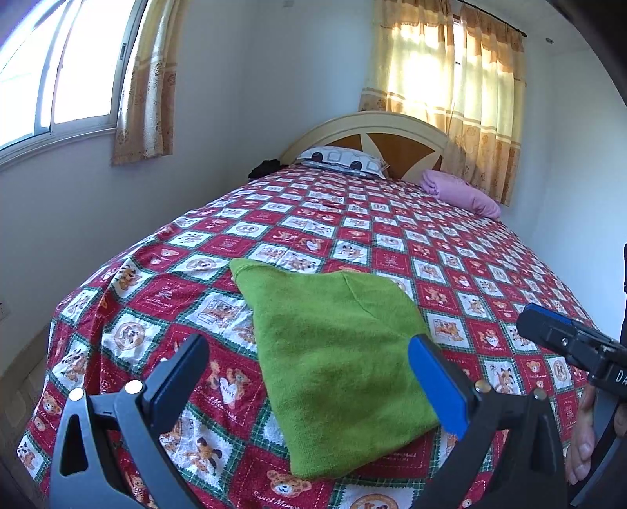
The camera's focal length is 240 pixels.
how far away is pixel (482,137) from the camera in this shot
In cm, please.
132.8 centimeters.
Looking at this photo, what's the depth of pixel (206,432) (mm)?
177 millimeters.
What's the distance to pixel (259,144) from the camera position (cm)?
189.6 centimeters.
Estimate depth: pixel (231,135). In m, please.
1.830 meters.
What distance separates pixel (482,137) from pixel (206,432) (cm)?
226.7 centimeters.
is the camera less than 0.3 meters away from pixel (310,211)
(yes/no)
No.
